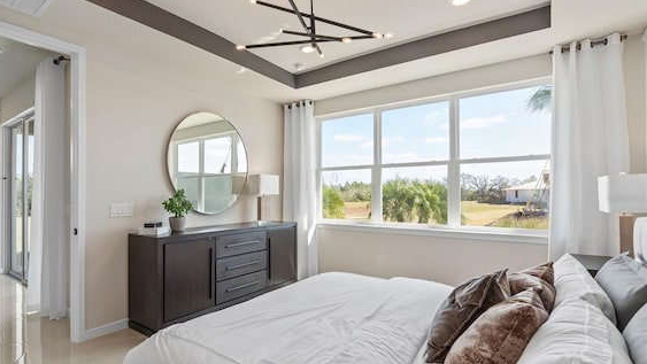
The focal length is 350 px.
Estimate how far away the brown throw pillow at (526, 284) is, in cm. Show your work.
Edge pixels: (508, 278), (554, 300)
Real span ≈ 21.1 cm
Span in pixels = √((554 − 508)² + (300 − 278)²) = 51 px
Distance from the camera = focal length × real span ÷ span in pixels = 350 × 21.1 ÷ 51 = 144.8 cm
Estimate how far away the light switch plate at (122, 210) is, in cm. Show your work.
Edge pixels: (109, 210), (133, 210)
Real span ≈ 21.6 cm
Span in pixels = 133 − 109 = 24 px
Distance from the camera = focal length × real span ÷ span in pixels = 350 × 21.6 ÷ 24 = 315.0 cm
